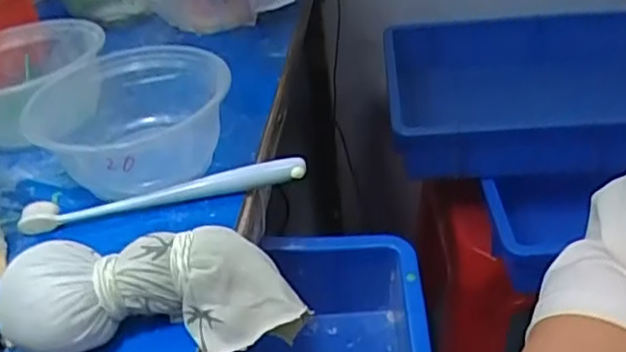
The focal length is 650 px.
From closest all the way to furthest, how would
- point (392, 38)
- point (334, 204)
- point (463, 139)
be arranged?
point (463, 139) → point (392, 38) → point (334, 204)

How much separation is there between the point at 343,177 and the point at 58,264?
931 millimetres

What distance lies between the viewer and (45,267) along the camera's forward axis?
31.7cm

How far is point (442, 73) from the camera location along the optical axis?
2.806 feet

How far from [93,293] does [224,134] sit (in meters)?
0.197

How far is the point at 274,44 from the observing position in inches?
23.25

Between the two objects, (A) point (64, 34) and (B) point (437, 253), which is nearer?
(A) point (64, 34)

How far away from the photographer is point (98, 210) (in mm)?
415

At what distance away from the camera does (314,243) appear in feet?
1.571

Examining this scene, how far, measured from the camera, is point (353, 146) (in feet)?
3.745

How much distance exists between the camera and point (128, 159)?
0.395 metres

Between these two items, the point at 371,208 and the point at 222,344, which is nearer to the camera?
the point at 222,344

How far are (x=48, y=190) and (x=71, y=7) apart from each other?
11.52 inches

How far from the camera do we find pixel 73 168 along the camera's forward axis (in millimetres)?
414

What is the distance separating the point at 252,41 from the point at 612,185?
0.340 m

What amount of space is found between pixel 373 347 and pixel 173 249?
219 millimetres

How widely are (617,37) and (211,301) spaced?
31.13 inches

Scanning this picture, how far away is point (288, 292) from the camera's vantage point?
33.9 centimetres

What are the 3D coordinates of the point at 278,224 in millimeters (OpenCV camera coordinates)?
(-69, 98, 1317)

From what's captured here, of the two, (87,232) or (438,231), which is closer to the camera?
(87,232)

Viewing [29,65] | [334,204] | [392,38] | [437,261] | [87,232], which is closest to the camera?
[87,232]

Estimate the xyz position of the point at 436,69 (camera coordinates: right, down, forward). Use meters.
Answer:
(0.160, -0.139, 0.848)

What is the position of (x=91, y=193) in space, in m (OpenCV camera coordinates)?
(-0.148, 0.012, 0.436)
